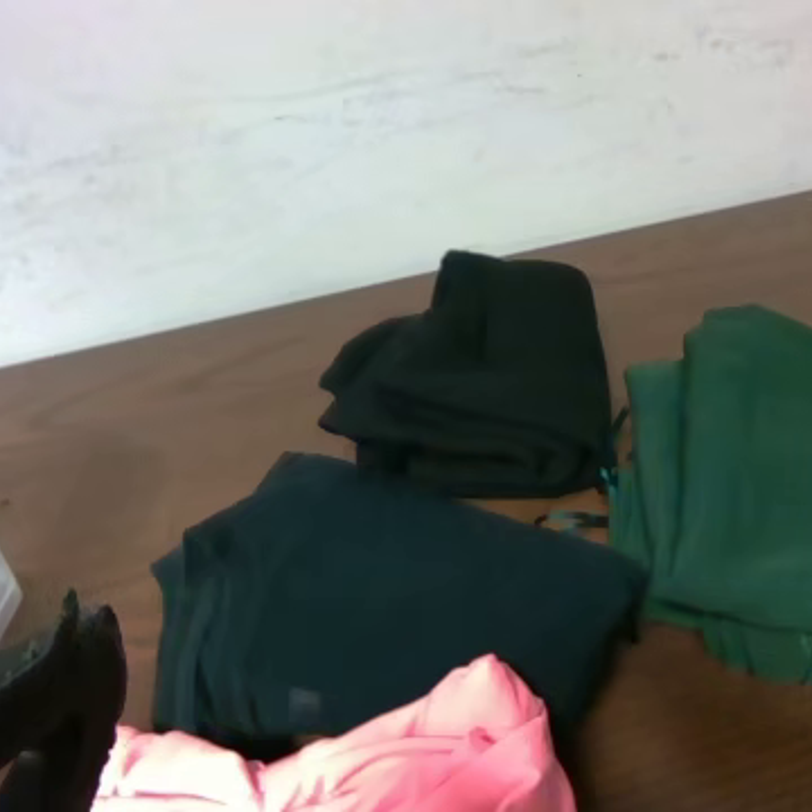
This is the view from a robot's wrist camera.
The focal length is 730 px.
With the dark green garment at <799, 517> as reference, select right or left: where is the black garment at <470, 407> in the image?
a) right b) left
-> b
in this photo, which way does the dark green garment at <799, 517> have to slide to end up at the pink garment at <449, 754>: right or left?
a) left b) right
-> a
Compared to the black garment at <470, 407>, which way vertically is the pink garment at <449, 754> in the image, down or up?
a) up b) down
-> b
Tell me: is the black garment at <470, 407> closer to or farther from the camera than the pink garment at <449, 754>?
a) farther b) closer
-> a
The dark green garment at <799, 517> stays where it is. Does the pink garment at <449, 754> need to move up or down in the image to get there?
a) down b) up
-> b
